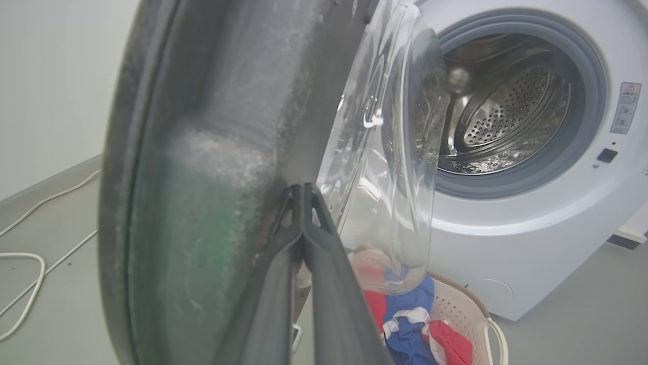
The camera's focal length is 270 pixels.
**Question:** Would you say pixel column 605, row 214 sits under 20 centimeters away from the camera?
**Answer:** No

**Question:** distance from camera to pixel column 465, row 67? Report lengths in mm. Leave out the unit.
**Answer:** 773

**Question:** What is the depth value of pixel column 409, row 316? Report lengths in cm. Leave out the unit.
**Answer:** 54.5

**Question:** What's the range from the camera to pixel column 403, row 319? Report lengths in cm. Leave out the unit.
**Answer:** 55.4

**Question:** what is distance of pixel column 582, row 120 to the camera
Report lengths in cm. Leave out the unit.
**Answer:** 44.1

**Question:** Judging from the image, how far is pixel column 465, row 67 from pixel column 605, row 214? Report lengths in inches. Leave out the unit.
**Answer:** 19.6

